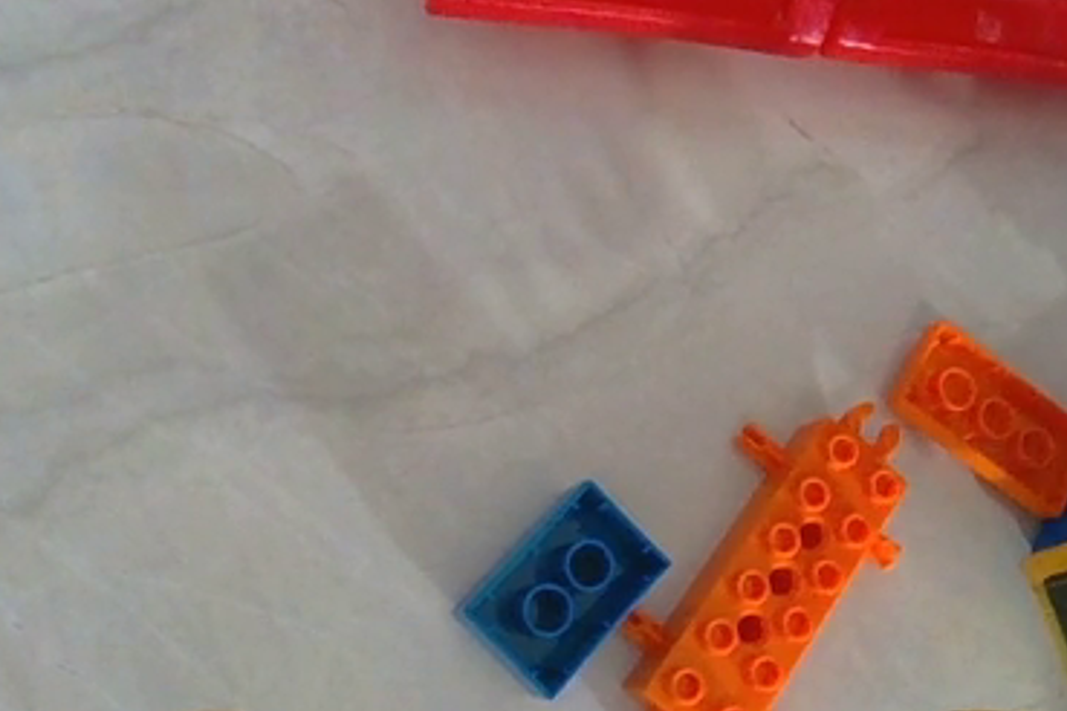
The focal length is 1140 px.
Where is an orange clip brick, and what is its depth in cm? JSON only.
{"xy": [961, 394], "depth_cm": 35.1}
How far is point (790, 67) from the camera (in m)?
0.374
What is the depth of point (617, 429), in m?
0.328
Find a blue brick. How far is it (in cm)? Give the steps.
Pixel: (576, 576)
Edges: (500, 658), (629, 521)
Size in pixels = √((629 − 500)² + (658 − 521)²) = 188 px
Real size ≈ 4.9 cm
Depth = focal length × real size / size in pixels = 1140 × 4.9 / 188 = 29.7 cm
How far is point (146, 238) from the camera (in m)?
0.303
